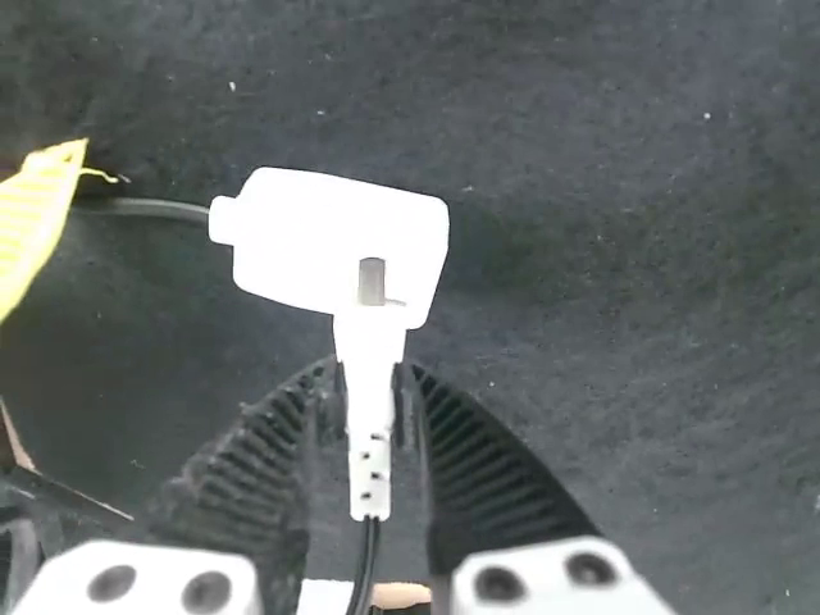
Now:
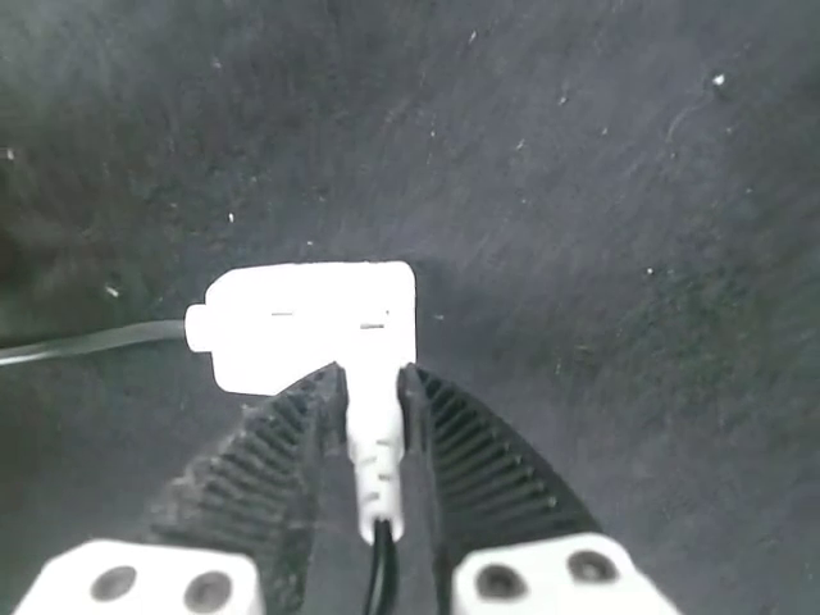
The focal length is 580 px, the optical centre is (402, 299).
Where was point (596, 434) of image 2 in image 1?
[615, 276]
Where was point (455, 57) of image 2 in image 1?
out of view
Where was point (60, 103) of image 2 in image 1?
out of view
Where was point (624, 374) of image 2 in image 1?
[642, 208]
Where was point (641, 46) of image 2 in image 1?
out of view
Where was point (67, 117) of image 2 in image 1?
out of view
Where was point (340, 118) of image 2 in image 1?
out of view
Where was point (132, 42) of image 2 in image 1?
out of view
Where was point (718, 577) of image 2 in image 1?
[746, 415]
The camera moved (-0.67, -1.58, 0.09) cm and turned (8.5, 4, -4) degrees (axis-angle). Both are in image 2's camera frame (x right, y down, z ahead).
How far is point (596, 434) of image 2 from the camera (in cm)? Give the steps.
In image 1: (615, 276)
Lens distortion: small
Without the rotation = (615, 276) rotated by (-8.5, -4, 4) degrees = (569, 375)
Shift in y = 375 - 434 = -59 px
Pixels from centre = 375 - 299 = 76 px
Depth = (focal length × move down - pixels from centre × move ahead) / shift = (580 × (-1.58) - 76 × 0.09) / (-59) = (-916.4 - 6.84) / (-59) = -923.24 / (-59) = 15.6 cm
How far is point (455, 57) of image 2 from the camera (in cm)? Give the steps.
In image 1: out of view, so can't triangulate
Depth by eye ≈ 11.3 cm
